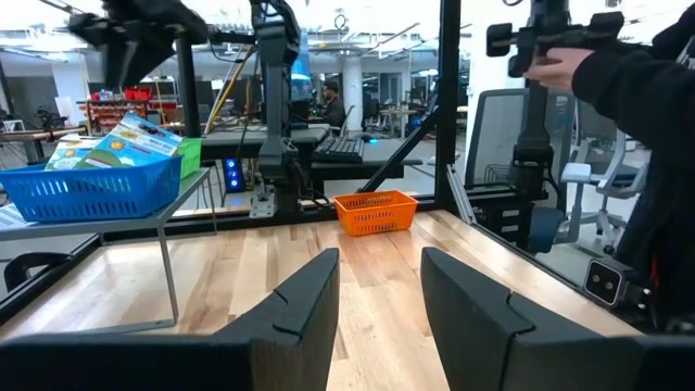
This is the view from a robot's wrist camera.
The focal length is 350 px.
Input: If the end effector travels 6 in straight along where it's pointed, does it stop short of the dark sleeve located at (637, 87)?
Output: yes
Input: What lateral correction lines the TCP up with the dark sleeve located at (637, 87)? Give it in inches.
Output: right 12.1 in
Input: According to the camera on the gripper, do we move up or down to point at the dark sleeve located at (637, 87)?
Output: up
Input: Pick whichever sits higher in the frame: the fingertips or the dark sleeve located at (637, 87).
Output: the dark sleeve located at (637, 87)
